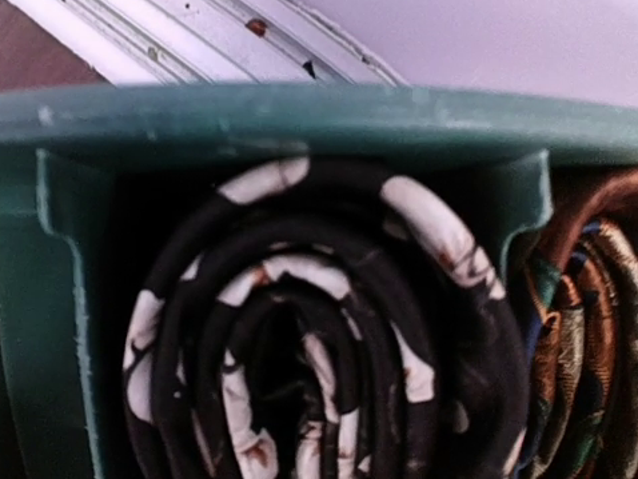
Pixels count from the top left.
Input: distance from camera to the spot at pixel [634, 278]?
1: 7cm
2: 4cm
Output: 1: 7cm
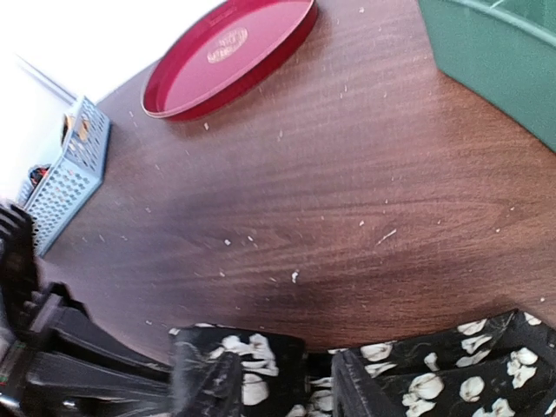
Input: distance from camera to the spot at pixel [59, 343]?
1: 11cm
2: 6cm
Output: 1: 11cm
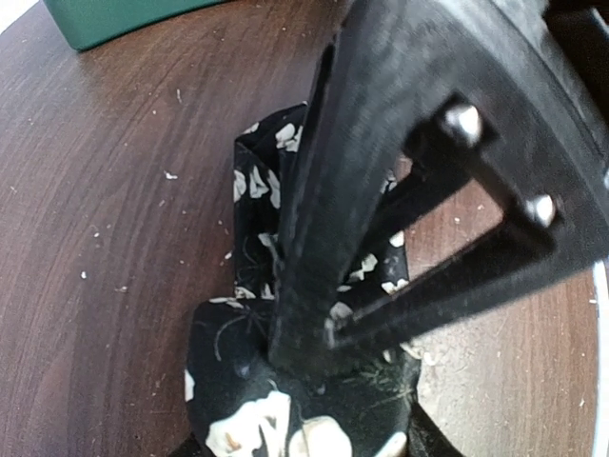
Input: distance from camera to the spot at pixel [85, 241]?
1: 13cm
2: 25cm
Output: 1: 13cm
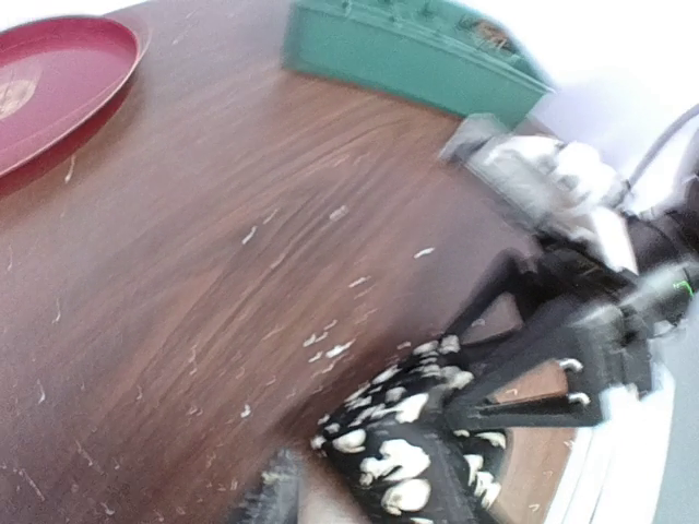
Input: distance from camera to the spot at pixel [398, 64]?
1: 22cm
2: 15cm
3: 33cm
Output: 3: 33cm
